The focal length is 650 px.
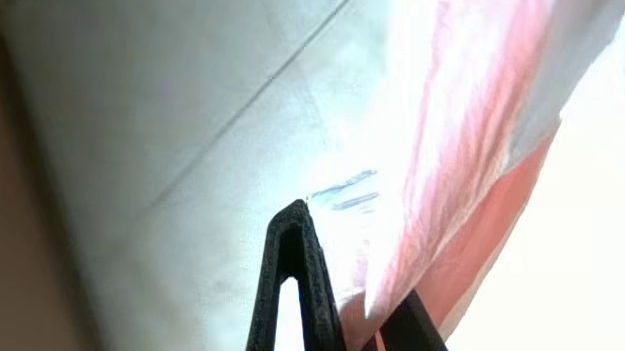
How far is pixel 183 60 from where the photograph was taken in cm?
79.0

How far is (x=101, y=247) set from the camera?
0.996 metres

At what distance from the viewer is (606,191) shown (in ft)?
1.261

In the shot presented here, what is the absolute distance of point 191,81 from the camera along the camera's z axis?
786mm

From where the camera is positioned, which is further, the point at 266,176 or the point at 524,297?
the point at 266,176

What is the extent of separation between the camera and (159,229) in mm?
861

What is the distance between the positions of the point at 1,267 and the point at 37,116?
288 millimetres

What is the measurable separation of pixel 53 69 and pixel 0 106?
153 millimetres

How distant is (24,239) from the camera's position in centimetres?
103.0

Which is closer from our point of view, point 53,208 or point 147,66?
point 147,66

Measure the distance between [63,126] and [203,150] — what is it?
40.2 cm

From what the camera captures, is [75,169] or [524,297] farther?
[75,169]

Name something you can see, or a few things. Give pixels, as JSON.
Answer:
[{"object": "full trash bag", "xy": [483, 87]}]

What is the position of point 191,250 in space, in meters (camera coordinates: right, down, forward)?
(-0.155, 0.096, 0.808)

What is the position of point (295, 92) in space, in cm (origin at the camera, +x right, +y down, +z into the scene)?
(-1.9, -8.0, 64.9)

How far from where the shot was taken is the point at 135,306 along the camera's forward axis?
92.8 centimetres

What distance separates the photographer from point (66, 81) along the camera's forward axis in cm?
102.9

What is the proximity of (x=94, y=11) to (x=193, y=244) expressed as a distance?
1.257 feet
